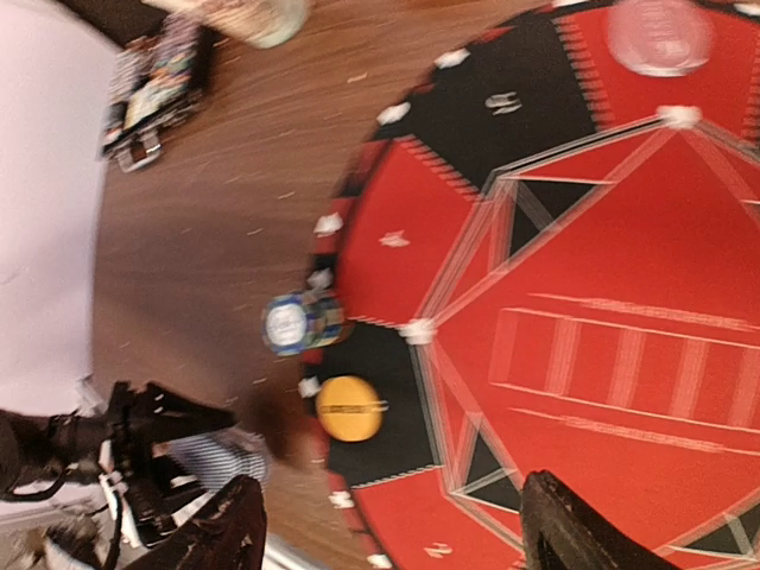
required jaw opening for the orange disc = 5.3 cm
